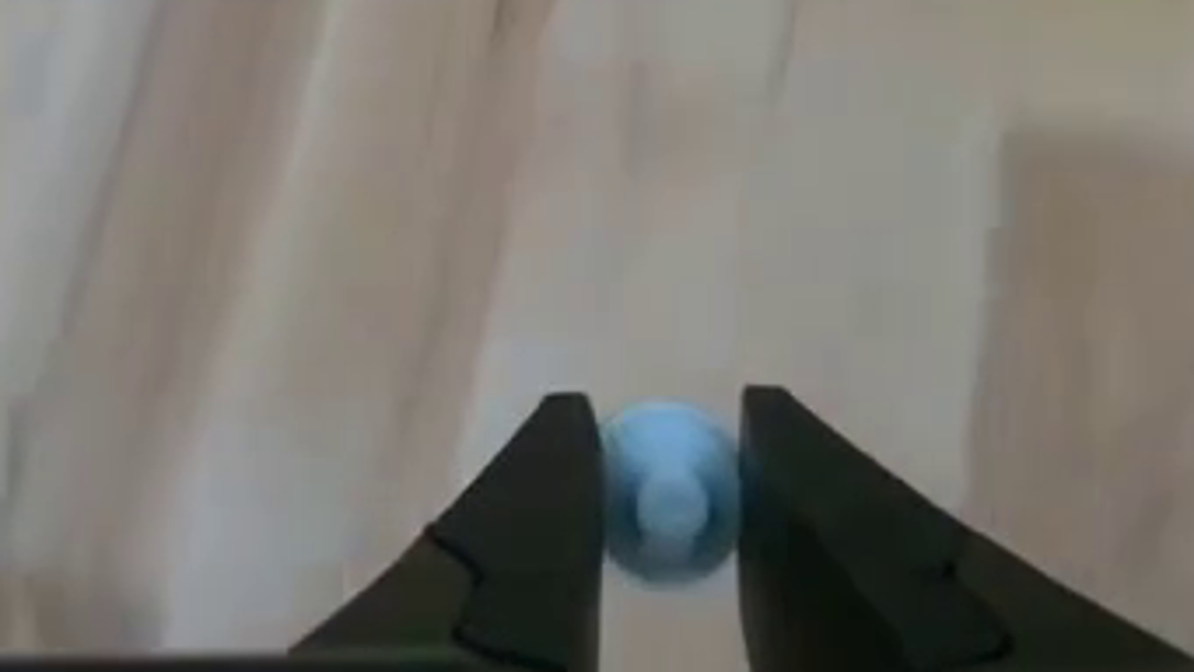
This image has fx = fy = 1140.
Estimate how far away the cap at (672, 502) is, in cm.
10.2
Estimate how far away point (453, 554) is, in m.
0.072
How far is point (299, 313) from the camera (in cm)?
20.6
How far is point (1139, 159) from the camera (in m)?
0.214
